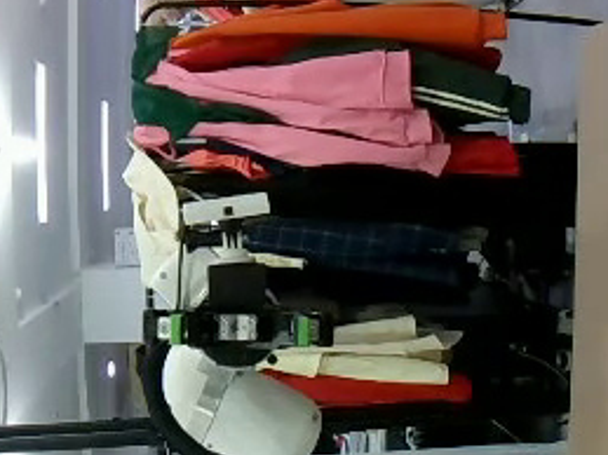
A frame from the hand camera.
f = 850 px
(1) Need depth of point column 88, row 158 from the camera. Measure in feet. Tell me briefly.
Solution: Depth: 18.4 ft.
(2) Range to point column 80, row 102? Measure in feet. Tell me briefly.
Solution: Maybe 18.0 ft.
(3) Determine whether point column 43, row 148 is located at a distance greater than 30 ft from the camera. True or false?
Solution: false
(4) how far apart point column 55, row 352 and point column 80, row 102
Measure in feet. Tell me briefly.
Solution: 5.5 ft or so.
(5) Distance of point column 205, row 113 from camera < 5 ft? True or false?
Solution: false
(6) how far is it point column 88, row 158 to point column 43, row 148
Measure in feet. Tell me briefly.
Solution: About 2.8 ft.
